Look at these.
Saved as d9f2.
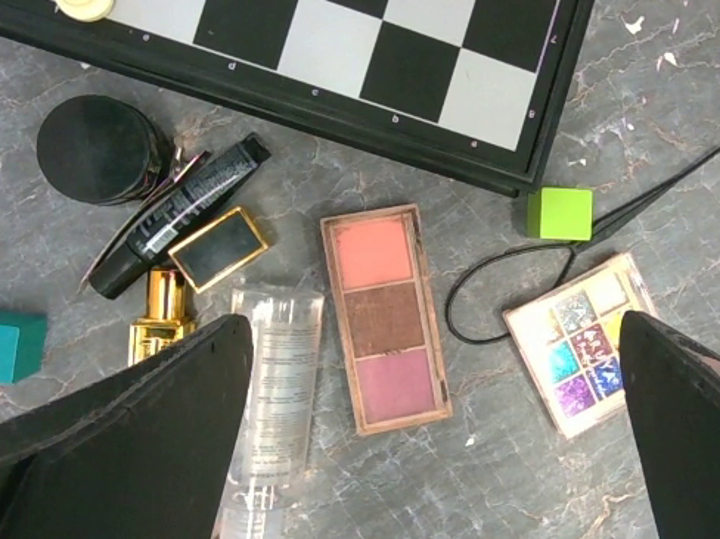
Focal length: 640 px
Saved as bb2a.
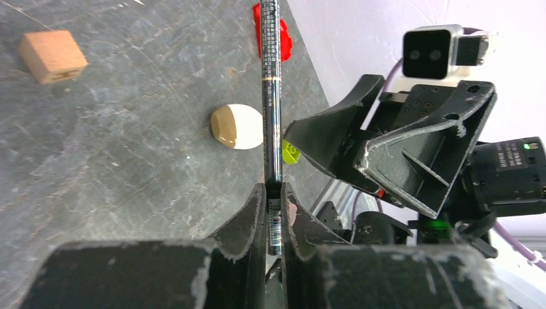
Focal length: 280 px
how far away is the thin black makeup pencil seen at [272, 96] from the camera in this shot 140 millimeters
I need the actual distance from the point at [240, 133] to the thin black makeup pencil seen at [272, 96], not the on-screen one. 225 millimeters
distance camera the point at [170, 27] 335 millimeters
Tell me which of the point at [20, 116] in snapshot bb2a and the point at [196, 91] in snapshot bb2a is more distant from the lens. The point at [196, 91] in snapshot bb2a
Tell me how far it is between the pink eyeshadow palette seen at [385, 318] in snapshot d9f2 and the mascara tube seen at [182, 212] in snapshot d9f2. 104 millimeters
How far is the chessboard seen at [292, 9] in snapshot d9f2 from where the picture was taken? 268 millimeters
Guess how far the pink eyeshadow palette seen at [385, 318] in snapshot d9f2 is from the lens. 308 millimeters
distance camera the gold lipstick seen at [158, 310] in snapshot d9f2 296 millimeters
